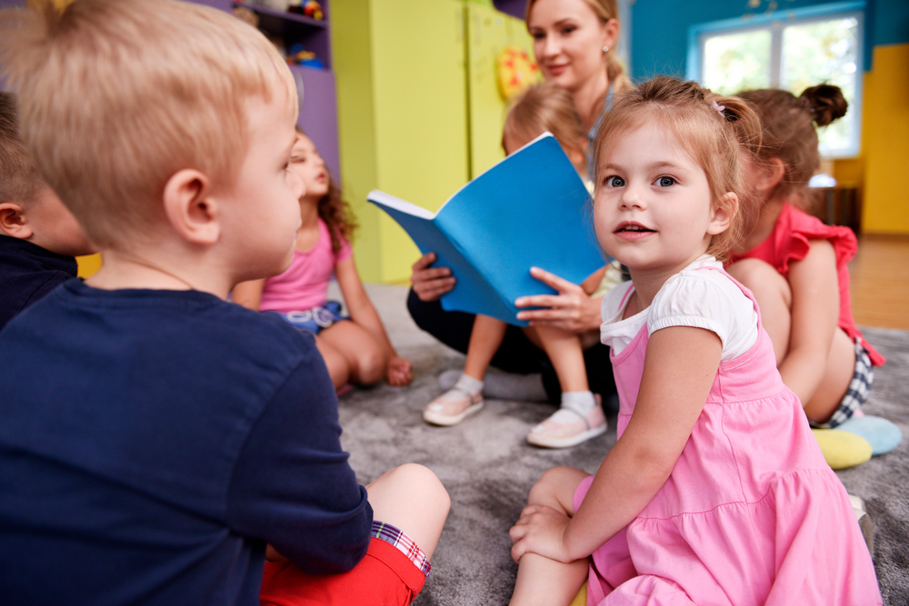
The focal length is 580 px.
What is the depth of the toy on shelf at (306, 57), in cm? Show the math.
Endpoints: (287, 57), (325, 65)
Physical size ~ 17.3 cm
Apparent size = sqrt((325 - 287)**2 + (65 - 57)**2) = 39 px
Depth = focal length * physical size / apparent size = 580 * 17.3 / 39 = 257.3 cm
